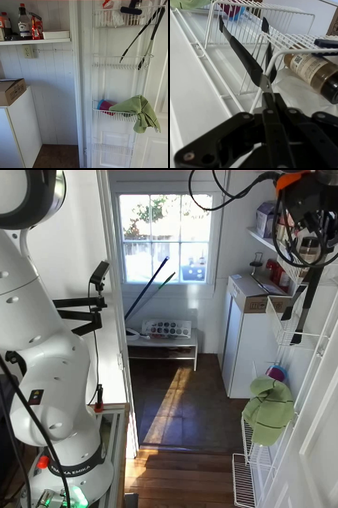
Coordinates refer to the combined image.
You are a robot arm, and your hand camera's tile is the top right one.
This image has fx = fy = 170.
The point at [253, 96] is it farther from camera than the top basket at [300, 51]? yes
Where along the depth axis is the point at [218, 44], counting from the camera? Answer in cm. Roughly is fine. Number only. 45
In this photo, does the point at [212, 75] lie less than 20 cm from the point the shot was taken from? no
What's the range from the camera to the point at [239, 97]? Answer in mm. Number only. 294
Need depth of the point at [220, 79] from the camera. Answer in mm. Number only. 318
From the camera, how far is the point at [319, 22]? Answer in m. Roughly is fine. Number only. 1.14
